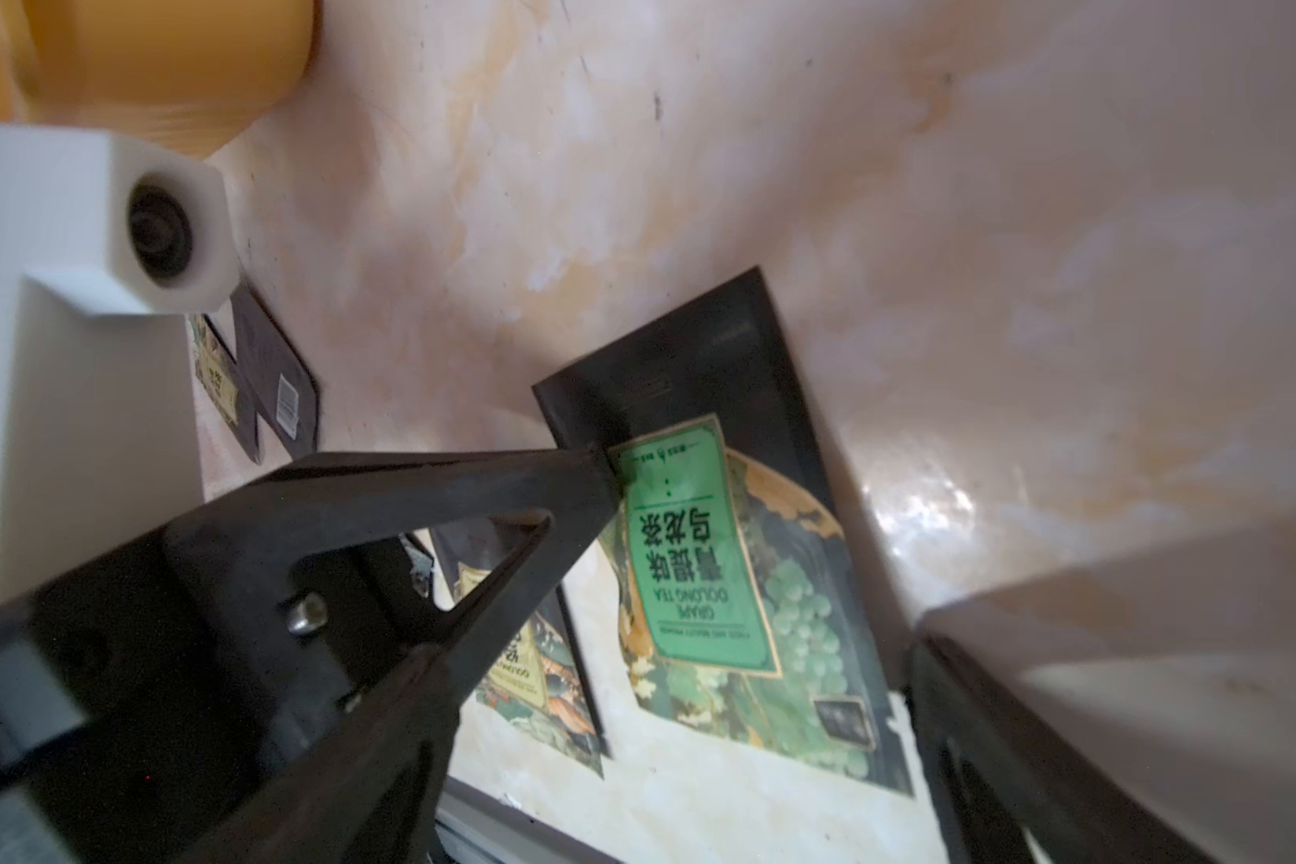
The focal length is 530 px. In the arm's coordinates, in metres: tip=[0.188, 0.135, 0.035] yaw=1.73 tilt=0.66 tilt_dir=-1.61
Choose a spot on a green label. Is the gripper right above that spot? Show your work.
Green label: at (703, 558)
Going straight down, the gripper lands at: (759, 595)
Error right in the image: about -0.015 m
Error up in the image: about 0.003 m
Image right, in the arm's axes = (cos(yaw), sin(yaw)) = (cos(1.73), sin(1.73)) = (-0.159, 0.987)
Image up, in the arm's axes = (-sin(yaw), cos(yaw)) = (-0.987, -0.159)
Move = error right * image right + error up * image up = -0.015 * (-0.159, 0.987) + 0.003 * (-0.987, -0.159) = (-0.001, -0.015) m
Target = tip + move = (0.188, 0.135) + (-0.001, -0.015) = (0.187, 0.120) m
Length of the move = sqrt((-0.001)^2 + (-0.015)^2) = 0.015 m
Lined up (within 0.02 m)? 0.015 < 0.02, so yes
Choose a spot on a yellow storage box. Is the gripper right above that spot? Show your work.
Yellow storage box: at (163, 20)
Going straight down, the gripper lands at: (759, 595)
Error right in the image: about -0.145 m
Error up in the image: about 0.115 m
Image right, in the arm's axes = (cos(yaw), sin(yaw)) = (cos(1.73), sin(1.73)) = (-0.159, 0.987)
Image up, in the arm's axes = (-sin(yaw), cos(yaw)) = (-0.987, -0.159)
Move = error right * image right + error up * image up = -0.145 * (-0.159, 0.987) + 0.115 * (-0.987, -0.159) = (-0.090, -0.161) m
Target = tip + move = (0.188, 0.135) + (-0.090, -0.161) = (0.098, -0.026) m
Length of the move = sqrt((-0.090)^2 + (-0.161)^2) = 0.184 m
Lined up (within 0.02 m)? 0.184 >= 0.02, so no
